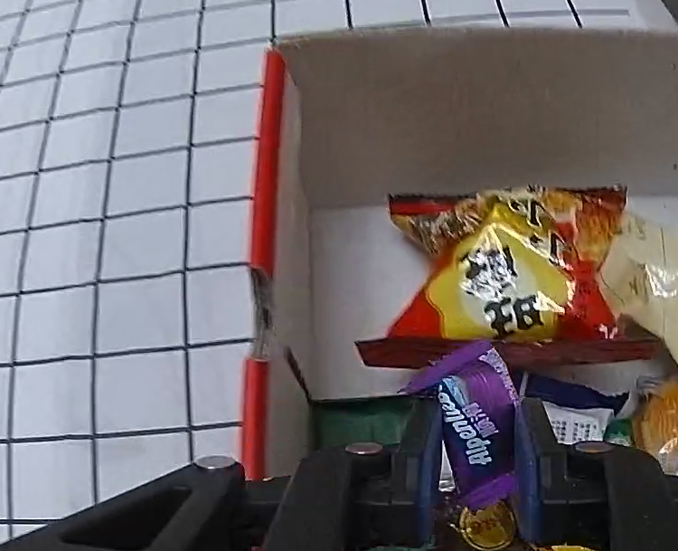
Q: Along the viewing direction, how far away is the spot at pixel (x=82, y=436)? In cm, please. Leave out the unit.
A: 29.3
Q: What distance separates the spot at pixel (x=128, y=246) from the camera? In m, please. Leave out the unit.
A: 0.337
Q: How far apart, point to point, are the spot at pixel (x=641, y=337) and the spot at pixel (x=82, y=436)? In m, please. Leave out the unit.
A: 0.248
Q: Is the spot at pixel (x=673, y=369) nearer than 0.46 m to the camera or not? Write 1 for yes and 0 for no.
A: 1
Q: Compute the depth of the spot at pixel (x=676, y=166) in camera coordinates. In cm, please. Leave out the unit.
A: 29.8
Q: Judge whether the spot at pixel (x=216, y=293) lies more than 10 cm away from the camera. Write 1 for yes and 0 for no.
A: 1
